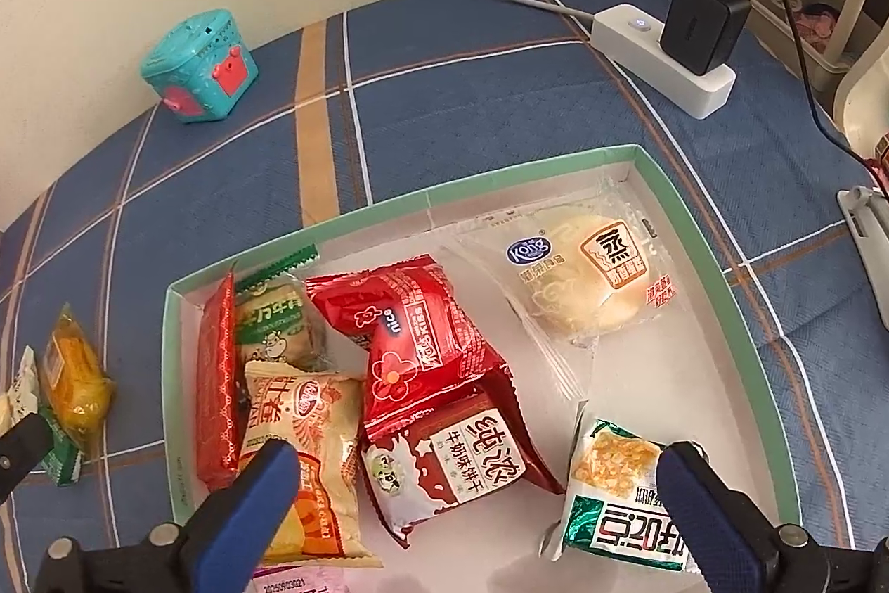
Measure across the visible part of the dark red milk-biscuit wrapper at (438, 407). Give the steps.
Physical size: about 10.5 cm
Edge pixels: (389, 265), (470, 500)
Size in pixels = sqrt((470 - 389)^2 + (500 - 265)^2) = 249 px
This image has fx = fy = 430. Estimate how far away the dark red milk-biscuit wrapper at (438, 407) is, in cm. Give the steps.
Distance from the camera = focal length * physical size / size in pixels = 430 * 10.5 / 249 = 18.1 cm
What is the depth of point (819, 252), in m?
0.21
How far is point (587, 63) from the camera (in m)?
0.28
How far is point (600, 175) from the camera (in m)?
0.23
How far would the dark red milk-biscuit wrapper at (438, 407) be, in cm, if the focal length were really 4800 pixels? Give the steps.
Distance from the camera = focal length * physical size / size in pixels = 4800 * 10.5 / 249 = 202.4 cm
